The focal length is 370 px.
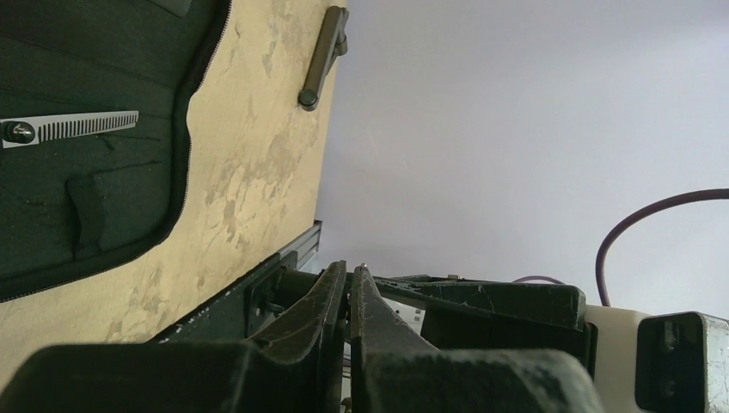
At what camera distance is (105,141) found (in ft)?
0.65

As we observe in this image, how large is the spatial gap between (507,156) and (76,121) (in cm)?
72.3

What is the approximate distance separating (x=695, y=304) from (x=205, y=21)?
39.09 inches

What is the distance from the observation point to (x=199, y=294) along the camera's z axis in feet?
1.13

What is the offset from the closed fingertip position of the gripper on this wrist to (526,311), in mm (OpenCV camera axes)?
(87, 27, 37)

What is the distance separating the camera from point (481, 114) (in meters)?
0.75

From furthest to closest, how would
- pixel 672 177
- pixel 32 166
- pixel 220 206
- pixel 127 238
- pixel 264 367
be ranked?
pixel 672 177 > pixel 220 206 > pixel 127 238 > pixel 32 166 > pixel 264 367

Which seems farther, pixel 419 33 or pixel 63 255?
pixel 419 33

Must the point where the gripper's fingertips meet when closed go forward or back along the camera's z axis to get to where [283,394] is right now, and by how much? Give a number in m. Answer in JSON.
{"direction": "back", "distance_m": 0.100}

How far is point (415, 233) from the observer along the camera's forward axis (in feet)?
2.64

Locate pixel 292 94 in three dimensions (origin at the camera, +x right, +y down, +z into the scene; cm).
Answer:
(-10.7, -15.9, 50.8)

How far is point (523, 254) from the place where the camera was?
0.78 metres

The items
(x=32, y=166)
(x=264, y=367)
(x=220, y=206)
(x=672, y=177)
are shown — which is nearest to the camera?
(x=264, y=367)

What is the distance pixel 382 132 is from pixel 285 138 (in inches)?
12.14

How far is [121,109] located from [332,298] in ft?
0.60

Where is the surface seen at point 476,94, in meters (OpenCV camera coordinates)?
(0.216, -0.234, 0.747)

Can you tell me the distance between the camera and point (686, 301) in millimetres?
761

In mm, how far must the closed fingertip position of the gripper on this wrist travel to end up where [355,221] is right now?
671

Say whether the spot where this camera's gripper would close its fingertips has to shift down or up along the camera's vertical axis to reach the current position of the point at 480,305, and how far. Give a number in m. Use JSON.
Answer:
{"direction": "down", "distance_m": 0.026}

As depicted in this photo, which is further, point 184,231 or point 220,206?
point 220,206

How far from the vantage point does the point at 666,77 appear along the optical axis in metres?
0.70

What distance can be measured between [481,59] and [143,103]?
2.210ft

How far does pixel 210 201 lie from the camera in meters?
0.34

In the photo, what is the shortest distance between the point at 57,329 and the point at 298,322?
7.57 inches

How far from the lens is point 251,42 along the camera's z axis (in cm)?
36.0

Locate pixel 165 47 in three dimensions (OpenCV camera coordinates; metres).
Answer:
(-0.123, -0.097, 0.219)
